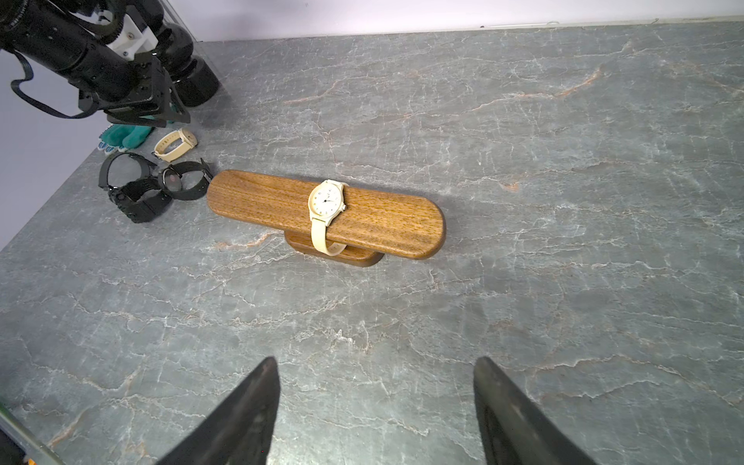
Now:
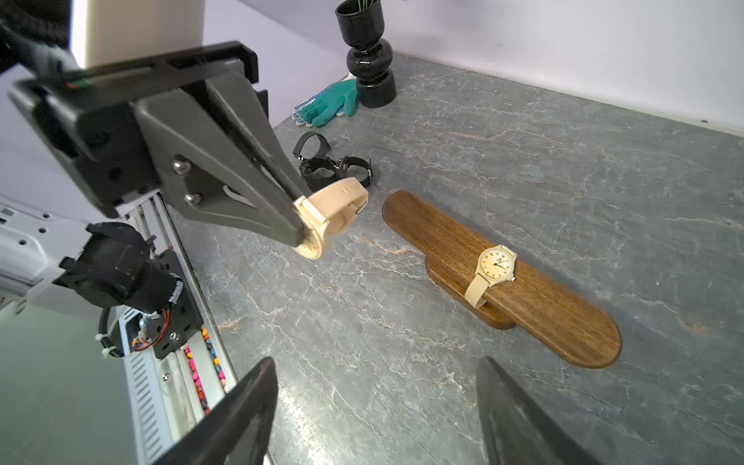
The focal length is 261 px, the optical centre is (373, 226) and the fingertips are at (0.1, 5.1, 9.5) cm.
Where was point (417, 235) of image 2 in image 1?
[249, 210]
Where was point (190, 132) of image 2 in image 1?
out of view
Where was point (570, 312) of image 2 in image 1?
[399, 212]
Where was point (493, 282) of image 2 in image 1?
[328, 219]
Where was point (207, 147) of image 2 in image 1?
out of view
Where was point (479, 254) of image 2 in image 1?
[308, 198]
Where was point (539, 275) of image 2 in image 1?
[367, 192]
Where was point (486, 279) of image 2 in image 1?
[321, 219]
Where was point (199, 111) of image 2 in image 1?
out of view
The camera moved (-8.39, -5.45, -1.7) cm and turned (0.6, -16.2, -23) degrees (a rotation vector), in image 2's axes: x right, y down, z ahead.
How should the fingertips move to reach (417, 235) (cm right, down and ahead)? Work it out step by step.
Match in image 1: (249, 210)
Lens distortion: small
Corrected for the turn = (249, 210) rotated by (-0.6, 16.2, 23) degrees = (343, 184)
Shift in x = 343 - 417 = -74 px
Pixels from centre = 343 - 373 = -30 px
Depth = (focal length * move right - pixels from centre * move ahead) / shift = (261 * (-8.39) - (-30) * (-1.7)) / (-74) = (-2189.79 - 51) / (-74) = -2240.79 / (-74) = 30.3 cm
Right of the camera = (x - centre x) * depth / focal length = (417 - 373) * 30.3 / 261 = 5.1 cm
Down from the camera = (y - centre y) * depth / focal length = (235 - 226) * 30.3 / 261 = 1.0 cm
From the fingertips = (right, down, depth) - fingertips = (5.1, 1.0, 30.3) - (0.1, 5.1, 9.5) = (5.0, -4.1, 20.8) cm
Between the fingers? no
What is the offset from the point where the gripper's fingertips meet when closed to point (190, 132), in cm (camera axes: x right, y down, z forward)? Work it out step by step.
Match in image 1: out of view, so can't triangulate
Estimated depth: about 10.6 cm
Right of the camera: about -7.5 cm
Down from the camera: about -3.5 cm
From the fingertips = (right, down, depth) - fingertips = (-7.5, -3.5, 10.6) - (0.1, 5.1, 9.5) = (-7.6, -8.6, 1.1) cm
Between the fingers? no
